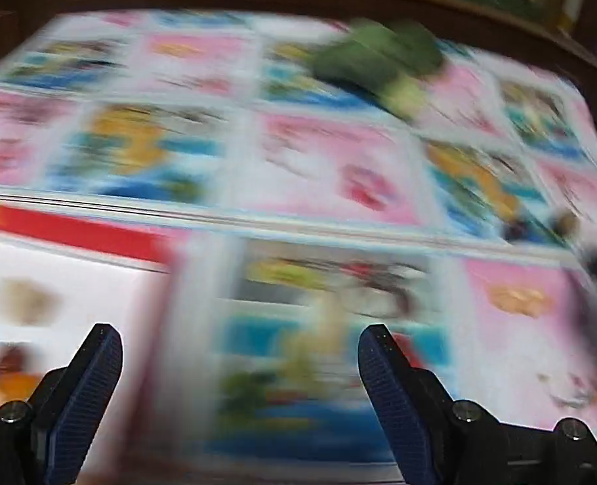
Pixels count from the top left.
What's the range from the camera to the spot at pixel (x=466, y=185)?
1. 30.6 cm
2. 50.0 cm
1
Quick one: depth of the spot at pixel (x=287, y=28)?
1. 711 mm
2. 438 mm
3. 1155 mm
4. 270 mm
2
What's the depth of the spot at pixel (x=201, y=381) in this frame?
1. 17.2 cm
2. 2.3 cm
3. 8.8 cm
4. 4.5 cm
1
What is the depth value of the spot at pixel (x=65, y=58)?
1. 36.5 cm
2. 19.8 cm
1
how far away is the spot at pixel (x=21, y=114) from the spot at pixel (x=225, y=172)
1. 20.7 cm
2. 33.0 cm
1
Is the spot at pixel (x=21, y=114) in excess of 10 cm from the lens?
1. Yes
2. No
1
